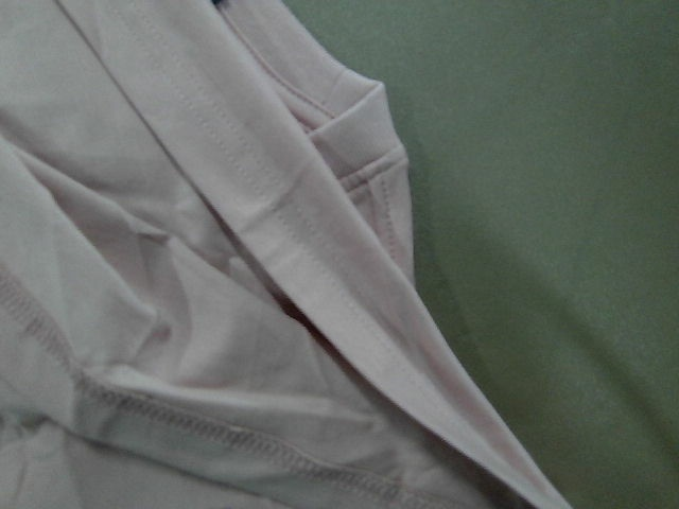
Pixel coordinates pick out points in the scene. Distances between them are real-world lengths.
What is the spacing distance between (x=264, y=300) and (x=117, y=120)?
7.1cm

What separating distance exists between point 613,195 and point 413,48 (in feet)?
0.24

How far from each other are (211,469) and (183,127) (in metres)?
0.10

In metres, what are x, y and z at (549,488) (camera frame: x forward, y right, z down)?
(0.133, 0.056, 0.064)

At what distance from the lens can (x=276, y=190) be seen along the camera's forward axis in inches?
5.76

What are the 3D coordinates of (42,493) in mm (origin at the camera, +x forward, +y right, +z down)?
(141, -86, 70)

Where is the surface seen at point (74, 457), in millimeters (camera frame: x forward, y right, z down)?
(142, -77, 59)

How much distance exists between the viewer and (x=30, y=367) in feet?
0.46

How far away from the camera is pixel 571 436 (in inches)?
5.62

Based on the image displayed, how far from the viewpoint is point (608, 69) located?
148 mm

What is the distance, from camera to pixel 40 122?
0.493ft

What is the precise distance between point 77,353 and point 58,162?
0.06 m

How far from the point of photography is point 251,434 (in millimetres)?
139

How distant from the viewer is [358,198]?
14.8cm

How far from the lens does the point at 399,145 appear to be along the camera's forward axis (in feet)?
0.48

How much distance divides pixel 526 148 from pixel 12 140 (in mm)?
157

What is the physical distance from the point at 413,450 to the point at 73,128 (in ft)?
0.46

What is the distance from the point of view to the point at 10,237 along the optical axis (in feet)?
0.48
